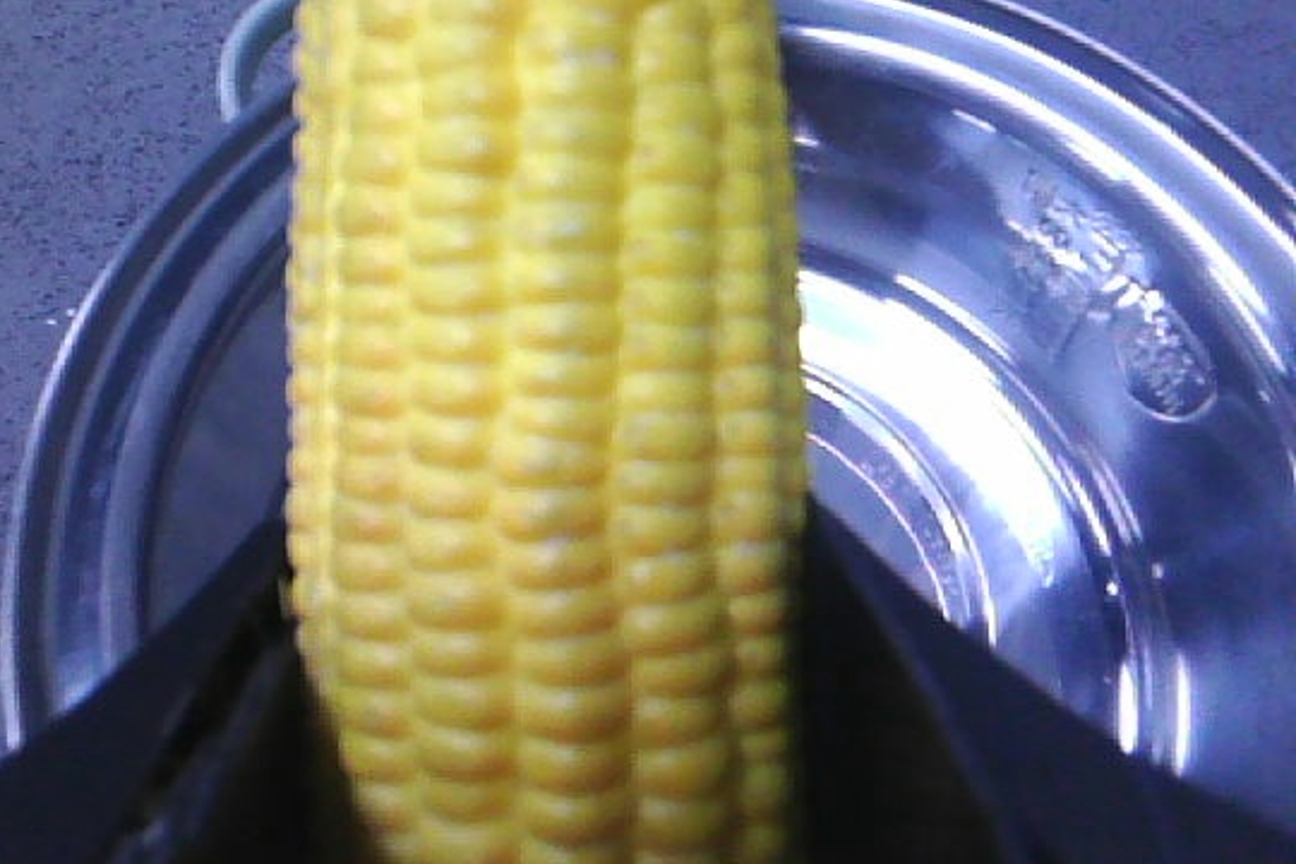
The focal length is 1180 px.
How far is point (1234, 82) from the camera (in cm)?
40.5
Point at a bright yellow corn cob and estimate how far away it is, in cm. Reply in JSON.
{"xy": [546, 505], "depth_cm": 8.8}
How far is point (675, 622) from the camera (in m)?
0.090
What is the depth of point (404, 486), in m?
0.090
